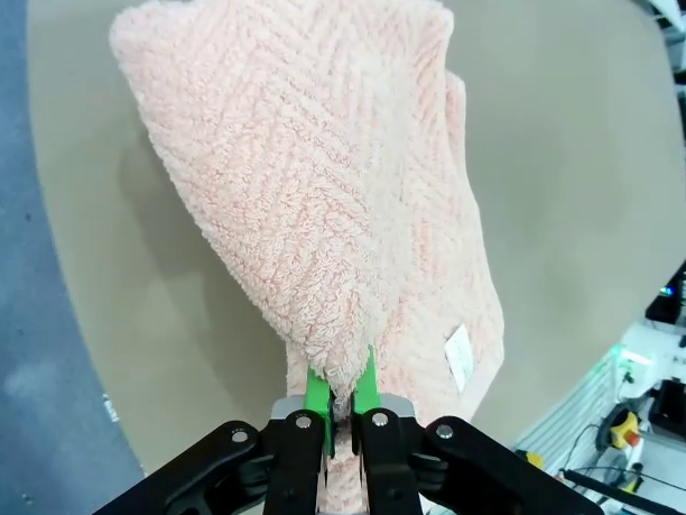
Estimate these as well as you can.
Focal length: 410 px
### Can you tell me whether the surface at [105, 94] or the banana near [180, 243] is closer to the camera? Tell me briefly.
This photo doesn't show any banana.

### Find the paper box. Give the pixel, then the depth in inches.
I don't see any paper box in this image.

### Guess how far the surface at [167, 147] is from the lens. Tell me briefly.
The camera is 4.7 inches from the surface at [167, 147].

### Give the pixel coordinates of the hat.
I don't see any hat in this image.

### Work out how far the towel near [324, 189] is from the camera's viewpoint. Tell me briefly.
Estimated at 5.1 inches.

